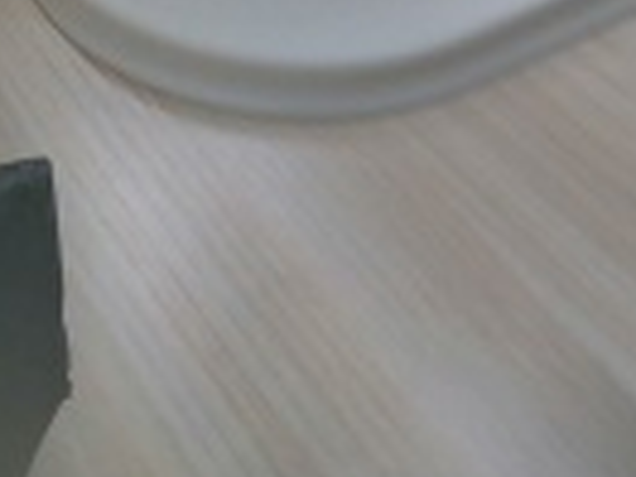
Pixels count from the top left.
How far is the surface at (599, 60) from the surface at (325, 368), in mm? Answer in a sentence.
The 3D distance between the surface at (599, 60) and the surface at (325, 368) comes to 68 millimetres.

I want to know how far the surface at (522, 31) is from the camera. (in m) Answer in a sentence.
The range from the camera to the surface at (522, 31) is 0.156 metres.

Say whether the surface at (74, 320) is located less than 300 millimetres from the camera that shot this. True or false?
true

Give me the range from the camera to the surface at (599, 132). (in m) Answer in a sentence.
The distance between the lens and the surface at (599, 132) is 0.154 metres.

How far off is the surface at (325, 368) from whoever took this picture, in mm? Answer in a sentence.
The surface at (325, 368) appears at a camera distance of 134 millimetres.

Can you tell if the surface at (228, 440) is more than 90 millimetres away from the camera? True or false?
true

